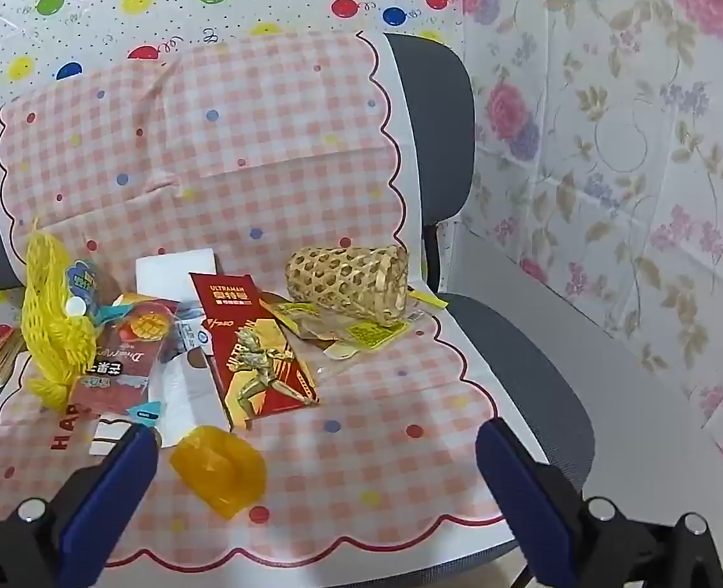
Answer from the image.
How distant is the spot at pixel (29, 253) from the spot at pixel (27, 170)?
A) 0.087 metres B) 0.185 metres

B

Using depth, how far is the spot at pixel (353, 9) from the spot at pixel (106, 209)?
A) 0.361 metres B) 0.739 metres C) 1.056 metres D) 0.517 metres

D

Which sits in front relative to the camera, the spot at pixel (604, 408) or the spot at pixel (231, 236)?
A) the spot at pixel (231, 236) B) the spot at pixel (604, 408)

A

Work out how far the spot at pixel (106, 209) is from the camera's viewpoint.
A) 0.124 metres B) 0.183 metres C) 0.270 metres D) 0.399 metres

D

